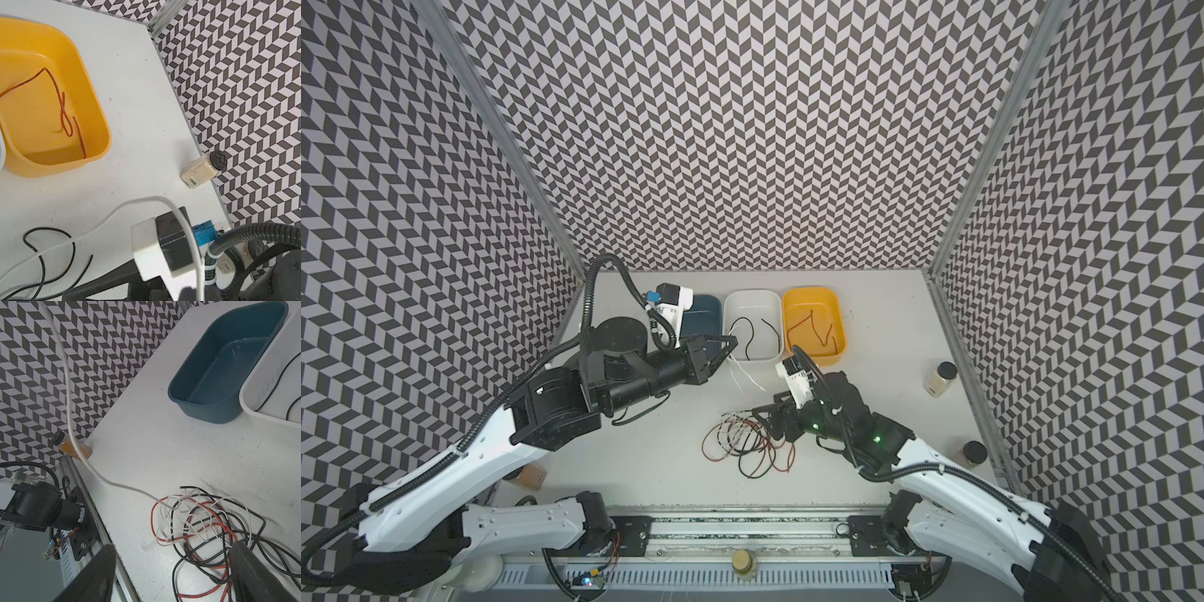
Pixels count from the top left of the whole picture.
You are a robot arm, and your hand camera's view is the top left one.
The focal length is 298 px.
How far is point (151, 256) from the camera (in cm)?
18.8
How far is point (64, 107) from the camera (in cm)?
56.9
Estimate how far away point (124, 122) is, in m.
0.683
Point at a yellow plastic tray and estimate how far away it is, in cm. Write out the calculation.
Position in the image: (27, 27)
Edges: (23, 19), (65, 171)
Apparent span = √((65 - 23)² + (171 - 19)²) = 158 px
True span ≈ 25.8 cm
Distance from the camera = focal length × true span / apparent span = 298 × 25.8 / 158 = 48.7 cm
